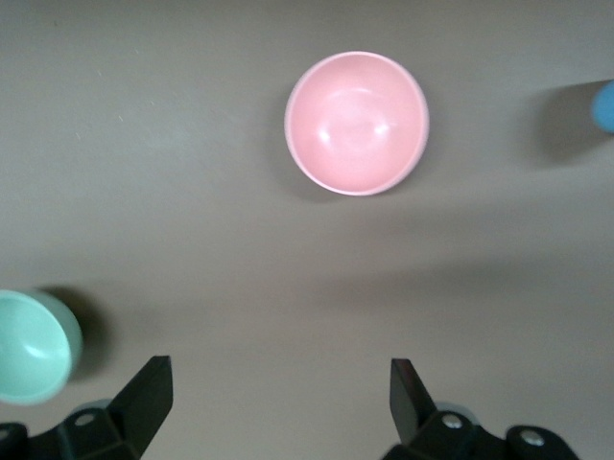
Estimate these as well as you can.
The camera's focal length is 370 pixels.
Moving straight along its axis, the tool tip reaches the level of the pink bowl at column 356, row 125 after 25.3 cm.
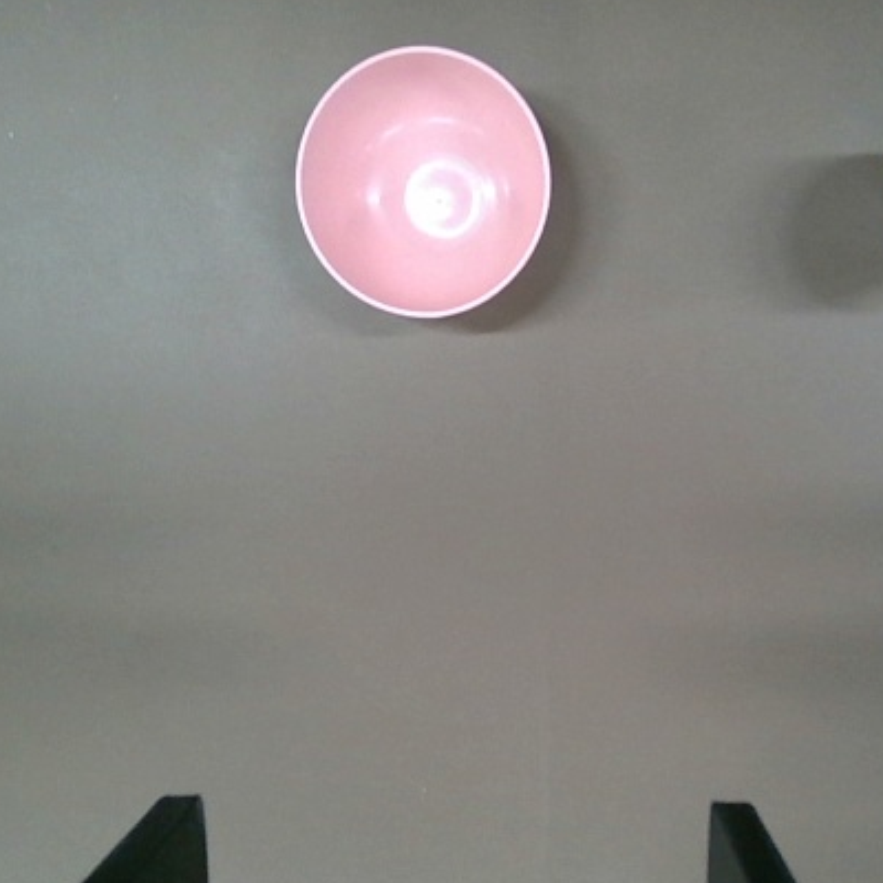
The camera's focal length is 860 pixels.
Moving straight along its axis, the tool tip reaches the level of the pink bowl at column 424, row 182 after 34.6 cm.
